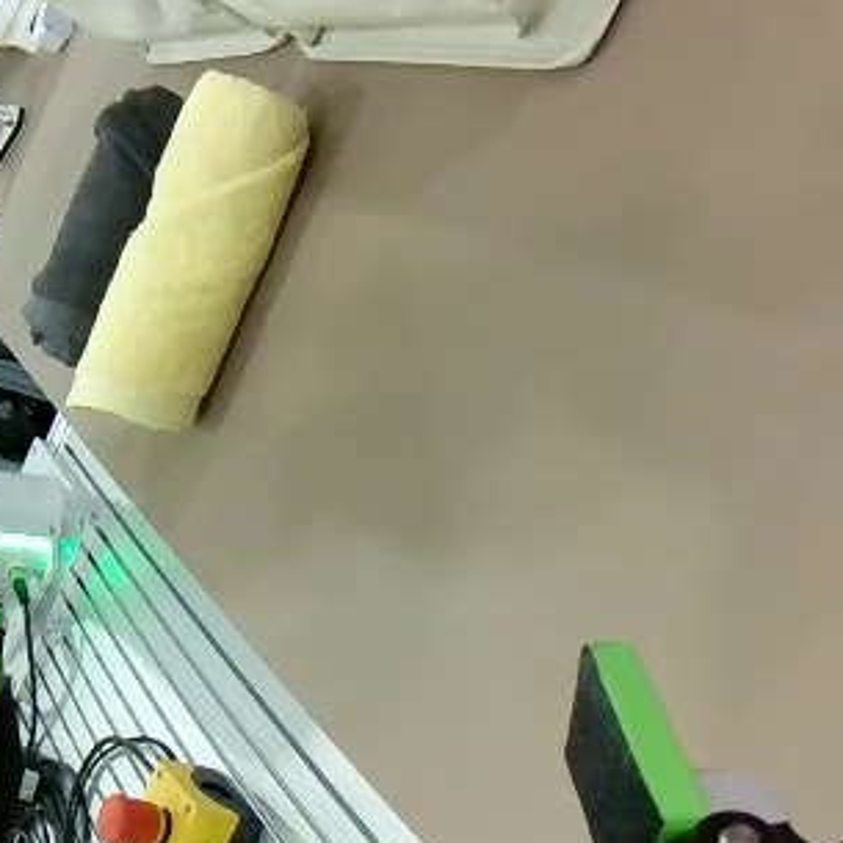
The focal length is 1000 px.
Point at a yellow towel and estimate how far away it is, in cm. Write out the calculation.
Location: (192, 247)
Endpoints: (127, 421), (264, 89)
Size in the image = √((264 - 127)² + (421 - 89)²) = 359 px
Actual size ≈ 20.9 cm
Depth = focal length · actual size / size in the image = 1000 · 20.9 / 359 = 58.2 cm
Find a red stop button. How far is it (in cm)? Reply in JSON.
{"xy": [153, 819], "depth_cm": 65.8}
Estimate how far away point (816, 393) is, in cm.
29.8
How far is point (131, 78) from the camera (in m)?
0.921
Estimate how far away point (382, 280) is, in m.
0.504
